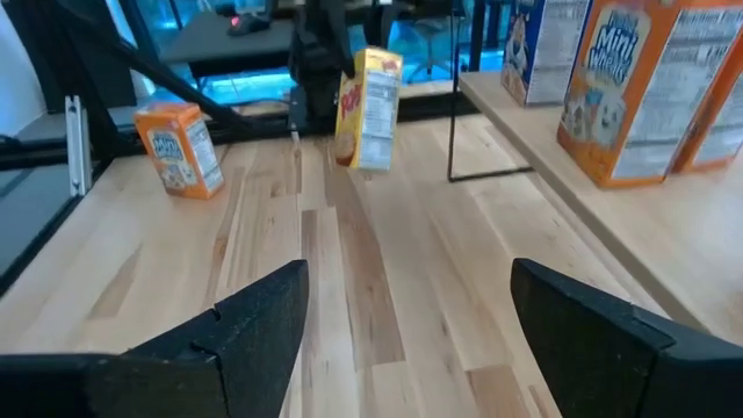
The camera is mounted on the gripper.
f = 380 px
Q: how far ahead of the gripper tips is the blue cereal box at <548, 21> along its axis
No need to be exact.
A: Roughly 10 in
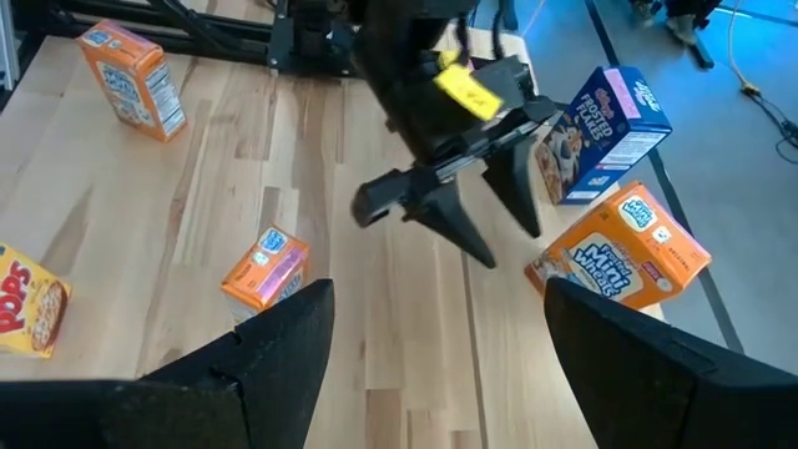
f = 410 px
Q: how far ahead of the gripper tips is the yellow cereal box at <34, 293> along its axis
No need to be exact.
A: Roughly 8 in
